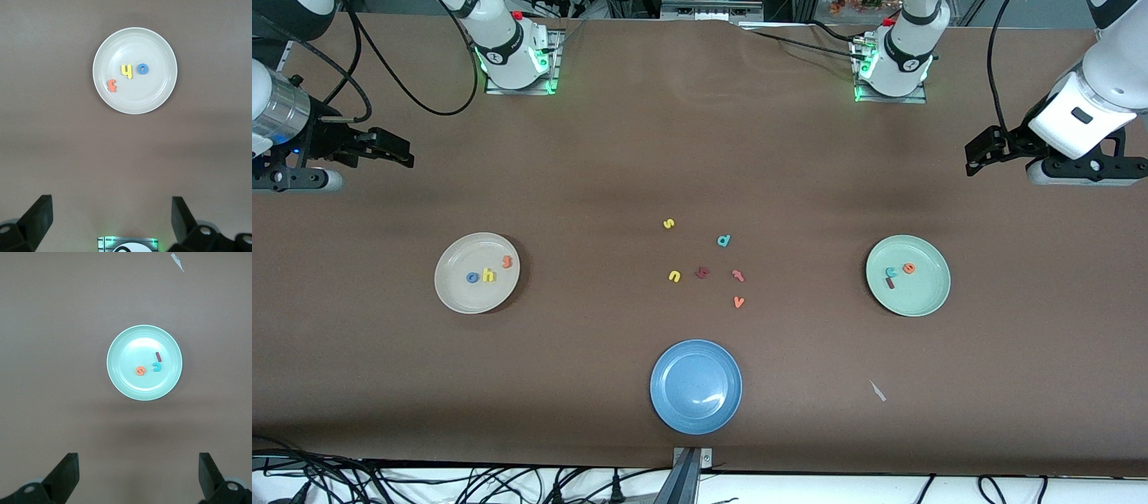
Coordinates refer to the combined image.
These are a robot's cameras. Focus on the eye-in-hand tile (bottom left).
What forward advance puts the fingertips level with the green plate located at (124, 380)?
38.5cm

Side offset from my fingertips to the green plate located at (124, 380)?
left: 6.6cm

